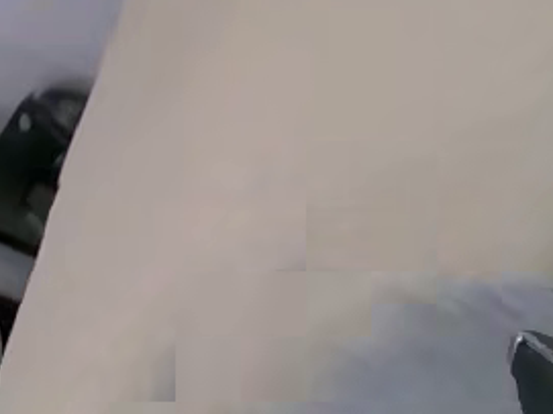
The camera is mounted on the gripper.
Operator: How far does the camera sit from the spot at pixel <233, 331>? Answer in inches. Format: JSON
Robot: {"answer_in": 13}
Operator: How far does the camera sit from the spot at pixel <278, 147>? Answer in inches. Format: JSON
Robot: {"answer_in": 14}
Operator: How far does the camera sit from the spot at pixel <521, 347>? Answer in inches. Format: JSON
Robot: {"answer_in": 4}
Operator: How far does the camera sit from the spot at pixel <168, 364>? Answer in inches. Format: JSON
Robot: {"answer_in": 15}
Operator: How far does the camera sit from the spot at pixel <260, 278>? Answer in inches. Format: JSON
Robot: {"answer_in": 13}
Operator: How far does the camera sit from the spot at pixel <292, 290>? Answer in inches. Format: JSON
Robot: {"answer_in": 12}
